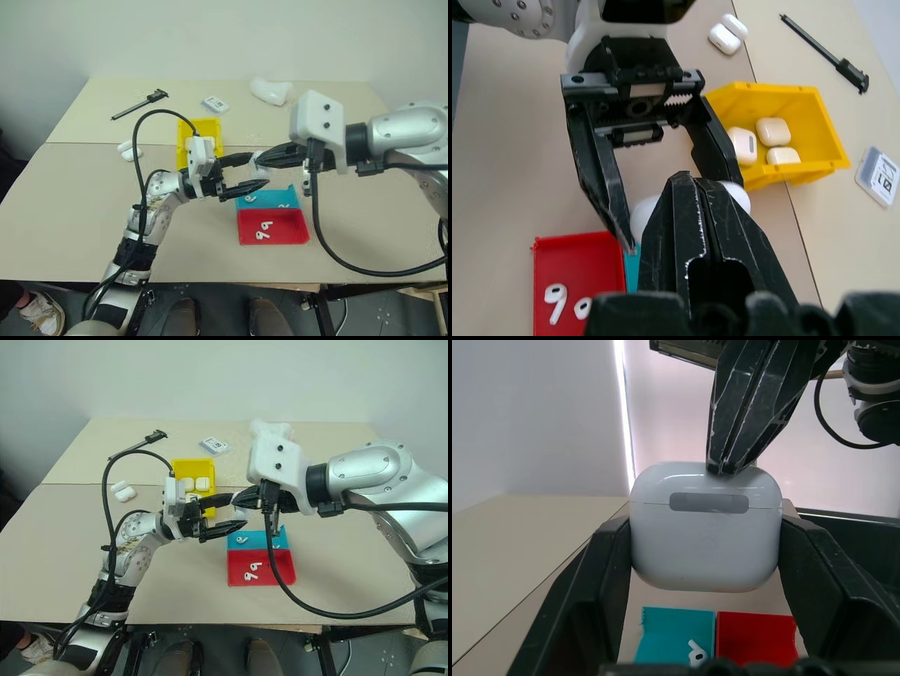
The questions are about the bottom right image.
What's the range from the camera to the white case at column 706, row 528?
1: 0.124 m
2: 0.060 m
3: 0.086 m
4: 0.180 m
3: 0.086 m
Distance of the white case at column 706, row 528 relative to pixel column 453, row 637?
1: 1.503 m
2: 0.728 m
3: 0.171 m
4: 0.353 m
4: 0.353 m
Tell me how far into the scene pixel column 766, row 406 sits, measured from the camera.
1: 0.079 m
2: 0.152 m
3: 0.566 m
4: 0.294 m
1: 0.079 m
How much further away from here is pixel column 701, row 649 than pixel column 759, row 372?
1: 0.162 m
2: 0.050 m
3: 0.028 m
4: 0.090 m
1: 0.162 m
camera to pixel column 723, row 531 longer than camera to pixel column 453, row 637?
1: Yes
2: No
2: No
